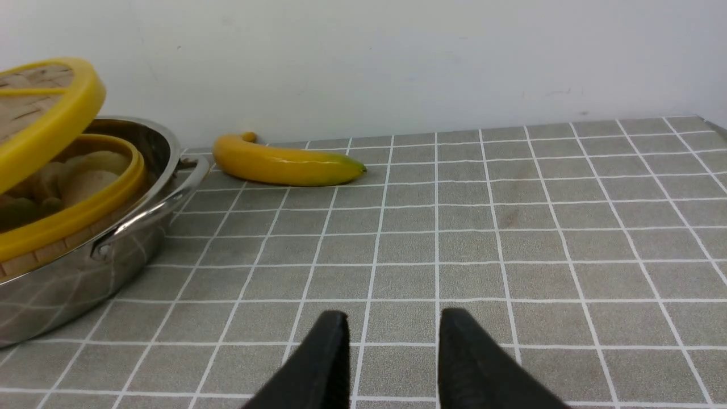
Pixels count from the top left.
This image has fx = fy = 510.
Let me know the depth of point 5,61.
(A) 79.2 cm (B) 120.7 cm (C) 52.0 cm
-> C
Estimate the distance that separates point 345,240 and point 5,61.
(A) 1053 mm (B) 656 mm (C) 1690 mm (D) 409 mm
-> D
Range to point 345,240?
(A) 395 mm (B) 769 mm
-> A
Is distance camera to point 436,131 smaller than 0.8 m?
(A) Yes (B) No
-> A
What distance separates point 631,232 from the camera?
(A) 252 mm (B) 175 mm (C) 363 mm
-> C
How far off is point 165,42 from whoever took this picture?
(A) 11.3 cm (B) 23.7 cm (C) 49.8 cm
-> C
